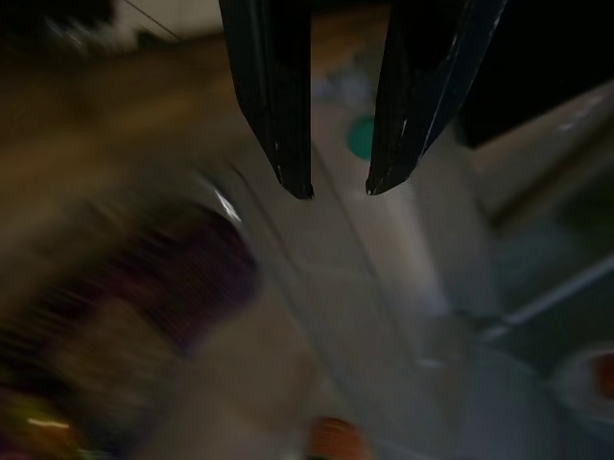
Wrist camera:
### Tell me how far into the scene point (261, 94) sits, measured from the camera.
2.8 inches

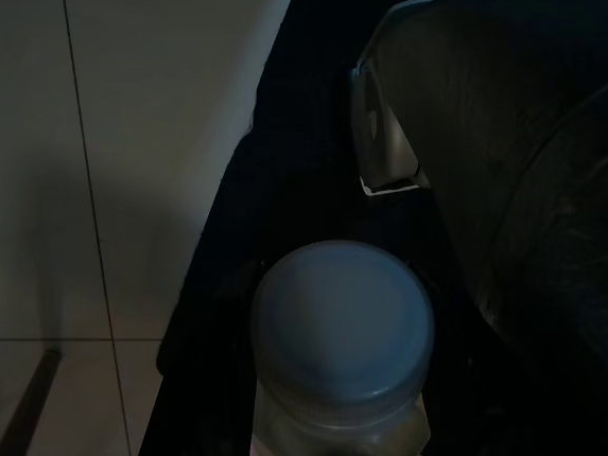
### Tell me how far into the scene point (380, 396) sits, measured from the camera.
3.0 inches

